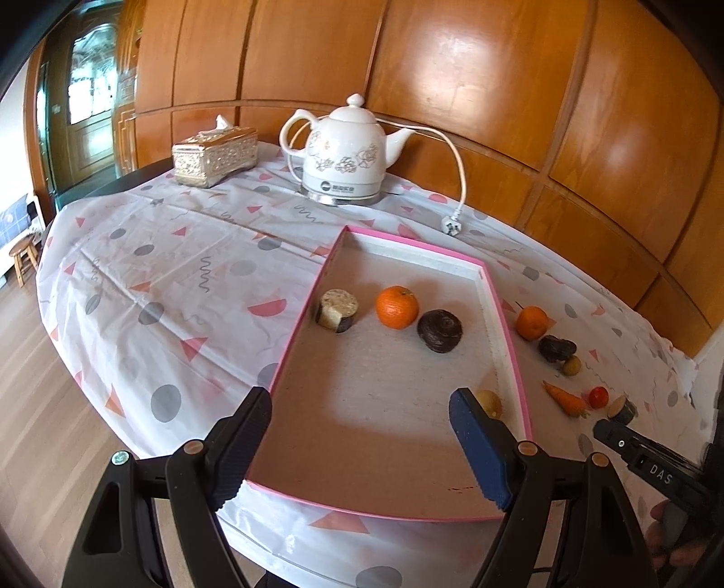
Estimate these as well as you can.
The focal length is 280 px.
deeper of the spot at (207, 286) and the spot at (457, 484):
the spot at (207, 286)
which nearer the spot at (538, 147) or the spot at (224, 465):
the spot at (224, 465)
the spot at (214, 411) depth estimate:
17.3 cm
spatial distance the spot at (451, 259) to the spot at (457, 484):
26.5 cm
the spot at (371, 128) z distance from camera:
38.5 cm
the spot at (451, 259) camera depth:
33.9 cm
